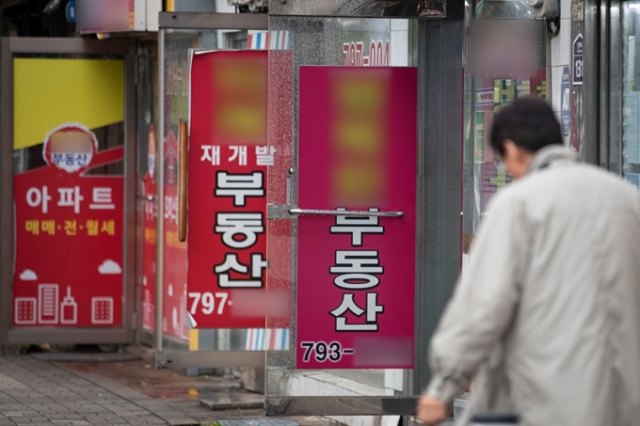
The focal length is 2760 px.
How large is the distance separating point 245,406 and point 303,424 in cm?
122

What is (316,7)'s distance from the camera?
44.7 ft

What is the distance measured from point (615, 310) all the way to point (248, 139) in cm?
1086

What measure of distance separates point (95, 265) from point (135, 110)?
4.55ft

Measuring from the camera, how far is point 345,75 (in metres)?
13.9

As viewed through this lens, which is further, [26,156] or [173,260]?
[26,156]

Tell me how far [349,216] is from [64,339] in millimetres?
9863

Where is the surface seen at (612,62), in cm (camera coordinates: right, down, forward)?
(129, -67, 1219)

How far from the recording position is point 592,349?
6.85 metres

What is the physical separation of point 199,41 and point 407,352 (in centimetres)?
476

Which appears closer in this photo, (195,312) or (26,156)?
(195,312)

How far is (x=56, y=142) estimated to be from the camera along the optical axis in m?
23.5

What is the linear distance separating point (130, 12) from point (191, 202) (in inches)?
181

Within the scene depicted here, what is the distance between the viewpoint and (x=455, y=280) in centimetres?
1441

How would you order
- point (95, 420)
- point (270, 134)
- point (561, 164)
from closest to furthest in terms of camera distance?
1. point (561, 164)
2. point (270, 134)
3. point (95, 420)

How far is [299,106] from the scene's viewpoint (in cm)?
1385

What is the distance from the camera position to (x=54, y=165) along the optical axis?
77.5 ft

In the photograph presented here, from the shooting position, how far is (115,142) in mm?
23812

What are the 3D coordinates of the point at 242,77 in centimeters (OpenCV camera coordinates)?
(-50, -87, 1761)

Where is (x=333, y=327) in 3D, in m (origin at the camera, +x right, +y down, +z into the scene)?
(0.07, 0.59, 14.15)

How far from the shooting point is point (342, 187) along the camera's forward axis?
1402cm

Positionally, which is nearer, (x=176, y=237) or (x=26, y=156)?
(x=176, y=237)

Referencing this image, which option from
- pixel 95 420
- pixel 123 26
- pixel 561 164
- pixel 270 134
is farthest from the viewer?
pixel 123 26
